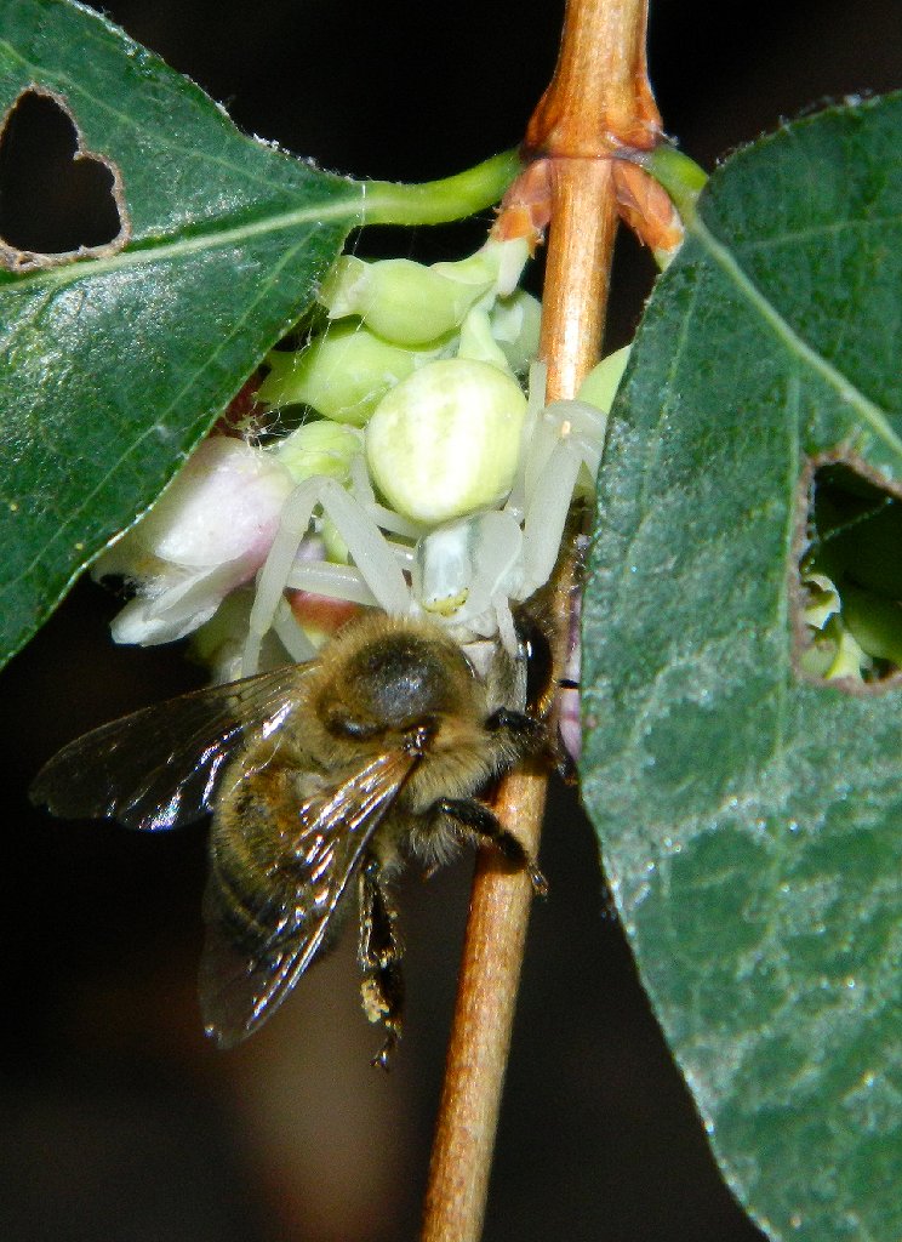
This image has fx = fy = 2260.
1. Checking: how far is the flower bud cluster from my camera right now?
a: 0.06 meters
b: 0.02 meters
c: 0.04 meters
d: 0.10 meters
a
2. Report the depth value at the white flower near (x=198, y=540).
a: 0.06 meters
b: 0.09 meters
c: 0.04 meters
a
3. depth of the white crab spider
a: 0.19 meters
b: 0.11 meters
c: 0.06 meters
c
